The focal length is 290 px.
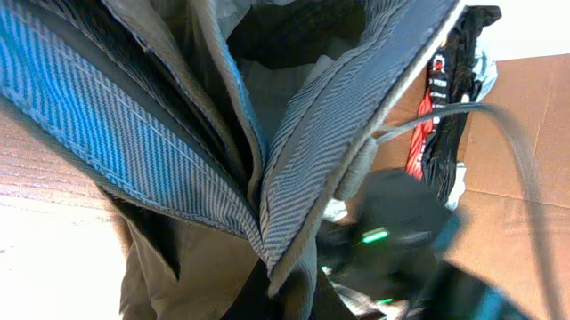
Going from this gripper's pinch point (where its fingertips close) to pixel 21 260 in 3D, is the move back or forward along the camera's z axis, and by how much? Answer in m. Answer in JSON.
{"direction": "forward", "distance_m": 0.135}

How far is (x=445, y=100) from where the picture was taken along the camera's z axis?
669mm

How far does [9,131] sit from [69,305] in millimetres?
158

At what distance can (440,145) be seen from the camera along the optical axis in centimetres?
64.3

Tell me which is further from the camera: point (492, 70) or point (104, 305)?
point (492, 70)

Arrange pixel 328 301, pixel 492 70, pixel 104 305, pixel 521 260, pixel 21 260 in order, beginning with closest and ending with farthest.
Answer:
pixel 328 301 → pixel 21 260 → pixel 104 305 → pixel 521 260 → pixel 492 70

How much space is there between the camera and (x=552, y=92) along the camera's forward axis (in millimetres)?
760

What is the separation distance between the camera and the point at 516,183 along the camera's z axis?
2.535 feet

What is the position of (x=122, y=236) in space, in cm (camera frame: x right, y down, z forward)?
(-15.9, 7.3, 27.7)

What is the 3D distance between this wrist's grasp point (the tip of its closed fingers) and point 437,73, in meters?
0.683

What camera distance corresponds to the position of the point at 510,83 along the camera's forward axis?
2.688ft

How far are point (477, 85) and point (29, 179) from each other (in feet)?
2.952

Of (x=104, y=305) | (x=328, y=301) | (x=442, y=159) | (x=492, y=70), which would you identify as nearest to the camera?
(x=328, y=301)

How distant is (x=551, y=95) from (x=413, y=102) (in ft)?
1.455

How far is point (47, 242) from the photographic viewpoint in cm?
23.9

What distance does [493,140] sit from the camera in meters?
0.819

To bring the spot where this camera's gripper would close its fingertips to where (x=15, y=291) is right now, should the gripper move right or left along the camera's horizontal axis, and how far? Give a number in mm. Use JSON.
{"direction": "left", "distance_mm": 217}

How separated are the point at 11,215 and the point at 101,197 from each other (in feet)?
0.199

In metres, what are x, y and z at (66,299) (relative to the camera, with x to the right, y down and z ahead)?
(-0.196, 0.123, 0.254)

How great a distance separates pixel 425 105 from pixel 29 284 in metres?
0.696

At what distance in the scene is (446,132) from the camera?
64.7cm

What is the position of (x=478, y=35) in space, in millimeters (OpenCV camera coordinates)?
(457, -300, 682)

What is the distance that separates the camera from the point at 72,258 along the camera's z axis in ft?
0.829

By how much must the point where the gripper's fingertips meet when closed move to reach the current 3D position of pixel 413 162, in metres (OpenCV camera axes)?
(0.284, -0.030, 0.550)

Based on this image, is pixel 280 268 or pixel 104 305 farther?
pixel 104 305

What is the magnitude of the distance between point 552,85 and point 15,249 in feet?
3.614

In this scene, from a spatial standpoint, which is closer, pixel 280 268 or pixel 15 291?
pixel 280 268
